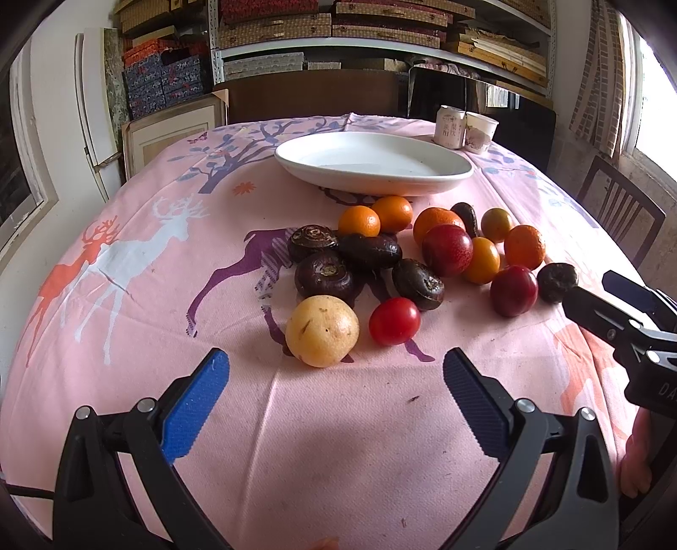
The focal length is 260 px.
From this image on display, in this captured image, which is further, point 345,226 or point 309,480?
point 345,226

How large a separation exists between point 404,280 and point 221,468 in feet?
0.524

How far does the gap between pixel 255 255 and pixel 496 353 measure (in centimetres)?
20.6

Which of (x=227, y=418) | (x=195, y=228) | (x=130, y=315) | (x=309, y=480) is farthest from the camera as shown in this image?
(x=195, y=228)

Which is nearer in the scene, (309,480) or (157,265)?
(309,480)

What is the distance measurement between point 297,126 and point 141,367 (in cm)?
56.8

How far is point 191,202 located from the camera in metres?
0.293

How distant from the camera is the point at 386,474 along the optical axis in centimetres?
10.2

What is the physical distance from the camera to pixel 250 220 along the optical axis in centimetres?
25.9

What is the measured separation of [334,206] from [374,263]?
0.380ft

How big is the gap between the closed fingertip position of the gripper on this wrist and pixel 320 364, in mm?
18

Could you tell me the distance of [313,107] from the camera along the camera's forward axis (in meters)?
1.036

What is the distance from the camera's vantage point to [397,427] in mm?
120

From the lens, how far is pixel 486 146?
17.00 inches

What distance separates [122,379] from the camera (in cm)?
13.0

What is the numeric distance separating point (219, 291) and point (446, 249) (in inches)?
6.81

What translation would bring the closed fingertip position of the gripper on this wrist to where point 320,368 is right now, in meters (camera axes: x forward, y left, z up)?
(0.018, 0.009, -0.018)

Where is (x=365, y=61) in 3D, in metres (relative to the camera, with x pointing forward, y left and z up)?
(0.971, -0.154, 1.100)

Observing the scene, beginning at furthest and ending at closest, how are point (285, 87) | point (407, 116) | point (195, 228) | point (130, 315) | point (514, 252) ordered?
point (407, 116)
point (285, 87)
point (195, 228)
point (514, 252)
point (130, 315)

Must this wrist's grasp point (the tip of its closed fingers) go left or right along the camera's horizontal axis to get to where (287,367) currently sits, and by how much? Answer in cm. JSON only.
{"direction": "left", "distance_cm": 2.9}

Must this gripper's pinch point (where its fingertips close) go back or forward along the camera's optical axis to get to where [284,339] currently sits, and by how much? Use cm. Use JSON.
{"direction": "forward", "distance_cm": 3.2}

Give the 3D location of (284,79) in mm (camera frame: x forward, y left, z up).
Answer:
(938, 236, 926)

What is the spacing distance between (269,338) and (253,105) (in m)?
1.250

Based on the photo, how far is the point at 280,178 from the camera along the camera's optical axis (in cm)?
32.5

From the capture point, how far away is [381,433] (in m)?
0.118

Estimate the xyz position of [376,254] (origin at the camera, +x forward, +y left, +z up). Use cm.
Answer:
(18.5, -2.9, 1.7)

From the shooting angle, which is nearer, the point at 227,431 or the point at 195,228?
the point at 227,431
